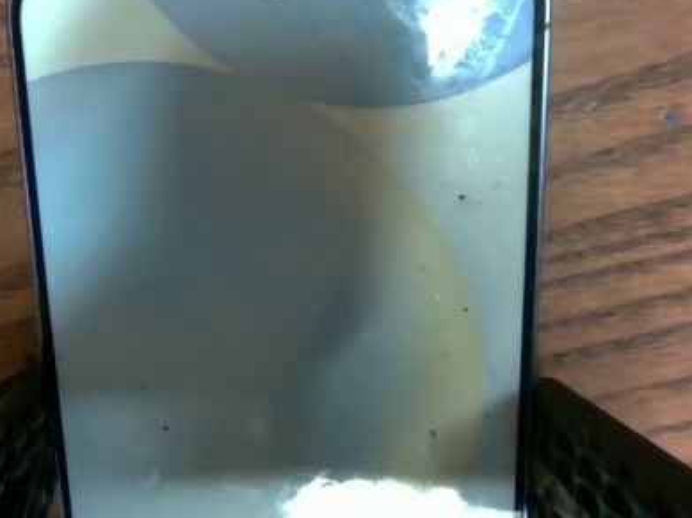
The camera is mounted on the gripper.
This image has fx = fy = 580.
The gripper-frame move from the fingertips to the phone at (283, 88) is 0.1 centimeters left, 5.0 centimeters up and 0.9 centimeters forward.
